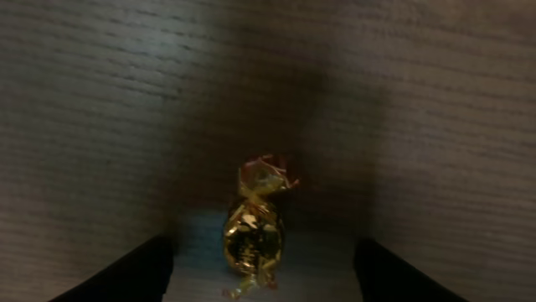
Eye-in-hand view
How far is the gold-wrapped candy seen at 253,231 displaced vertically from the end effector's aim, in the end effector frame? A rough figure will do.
The vertical component of the gold-wrapped candy seen at 253,231's offset from the gripper axis, in the wrist image, is 0.01 m up.
